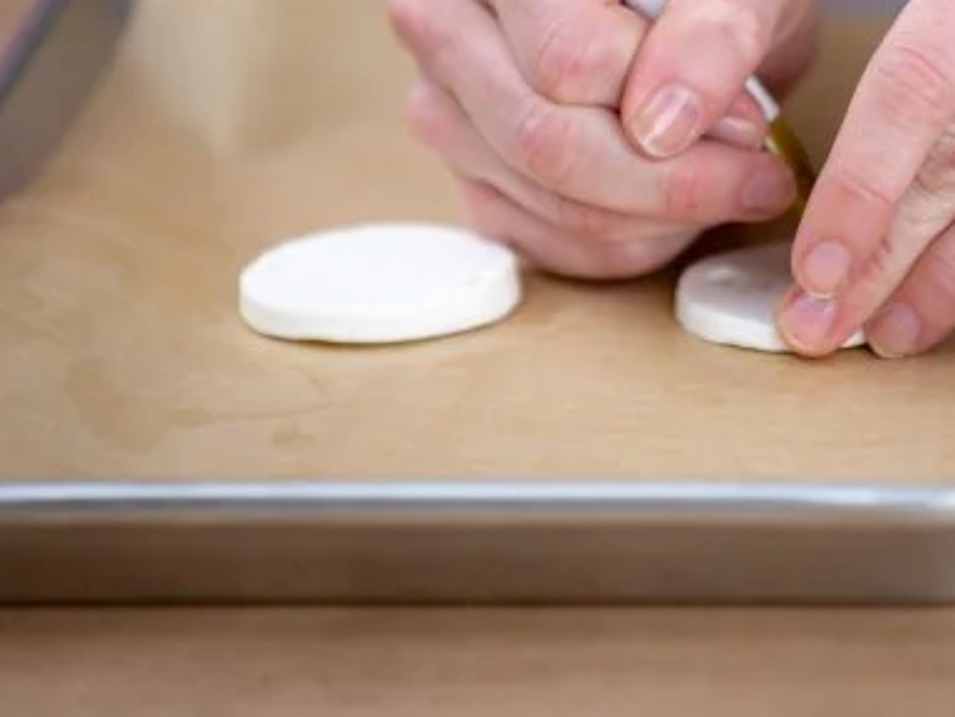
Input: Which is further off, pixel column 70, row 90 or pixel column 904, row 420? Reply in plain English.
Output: The farther one is pixel column 70, row 90.
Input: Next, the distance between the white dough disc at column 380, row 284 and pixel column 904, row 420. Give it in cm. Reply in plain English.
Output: Looks like 12.5cm.
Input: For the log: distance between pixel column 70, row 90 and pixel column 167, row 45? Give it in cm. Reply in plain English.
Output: 3.3cm
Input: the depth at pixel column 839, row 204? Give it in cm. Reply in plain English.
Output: It's roughly 78.6cm from the lens.
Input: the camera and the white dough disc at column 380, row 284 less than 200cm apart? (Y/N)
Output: Y
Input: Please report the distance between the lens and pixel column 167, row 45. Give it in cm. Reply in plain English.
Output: 96.0cm.
